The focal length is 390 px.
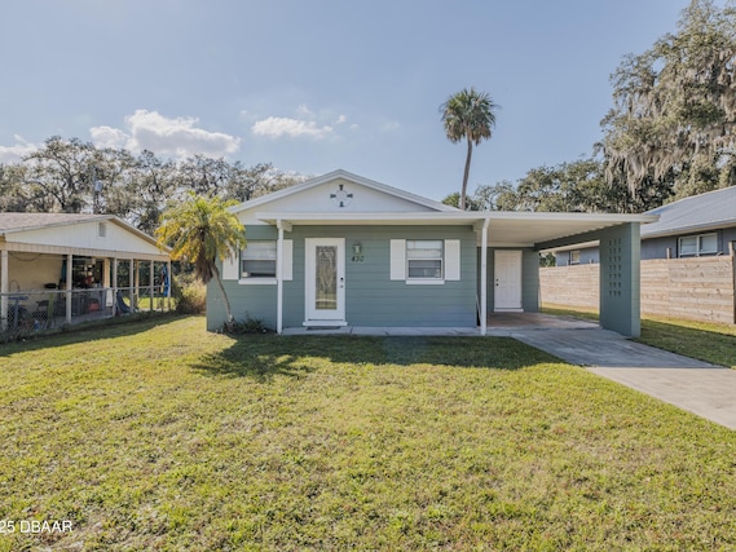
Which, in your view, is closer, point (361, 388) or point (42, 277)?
point (361, 388)

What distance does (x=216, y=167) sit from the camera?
32034 millimetres

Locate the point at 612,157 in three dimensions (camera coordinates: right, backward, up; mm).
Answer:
(11968, -18477, 5818)

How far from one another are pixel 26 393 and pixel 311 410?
3324 millimetres

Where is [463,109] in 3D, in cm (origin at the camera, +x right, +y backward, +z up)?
(502, -1998, 870)

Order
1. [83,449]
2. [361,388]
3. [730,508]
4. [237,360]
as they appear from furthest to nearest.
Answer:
[237,360] → [361,388] → [83,449] → [730,508]

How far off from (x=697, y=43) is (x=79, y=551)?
21107 millimetres

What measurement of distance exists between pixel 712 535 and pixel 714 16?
66.2ft

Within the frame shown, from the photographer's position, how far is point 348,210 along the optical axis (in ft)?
34.3

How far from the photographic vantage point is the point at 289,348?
22.6 feet

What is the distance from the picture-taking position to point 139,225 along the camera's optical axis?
2970cm

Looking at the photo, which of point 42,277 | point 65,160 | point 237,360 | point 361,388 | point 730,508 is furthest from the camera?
point 65,160

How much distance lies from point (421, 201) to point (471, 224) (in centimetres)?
194

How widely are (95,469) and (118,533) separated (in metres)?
0.87

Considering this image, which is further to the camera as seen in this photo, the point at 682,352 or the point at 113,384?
the point at 682,352

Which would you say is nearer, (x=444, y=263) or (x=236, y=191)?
(x=444, y=263)

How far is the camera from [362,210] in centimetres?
1050

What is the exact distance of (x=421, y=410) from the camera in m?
3.86

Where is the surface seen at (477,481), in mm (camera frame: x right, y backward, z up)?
(742, -2572, -1380)

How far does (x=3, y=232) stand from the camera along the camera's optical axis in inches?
359

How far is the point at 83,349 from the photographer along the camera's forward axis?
7005 mm

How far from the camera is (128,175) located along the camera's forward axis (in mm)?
29308

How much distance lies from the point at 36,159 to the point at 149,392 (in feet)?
102
